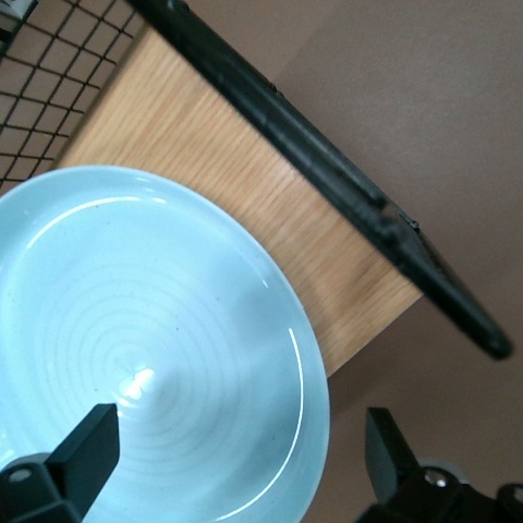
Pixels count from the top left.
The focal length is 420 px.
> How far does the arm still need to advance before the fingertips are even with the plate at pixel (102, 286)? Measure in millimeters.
About 35 mm.
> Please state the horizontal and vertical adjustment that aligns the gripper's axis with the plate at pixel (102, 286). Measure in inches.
Left: 2.6 in / up: 1.8 in.
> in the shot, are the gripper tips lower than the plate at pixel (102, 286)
Yes.
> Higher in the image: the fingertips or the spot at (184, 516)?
The fingertips.
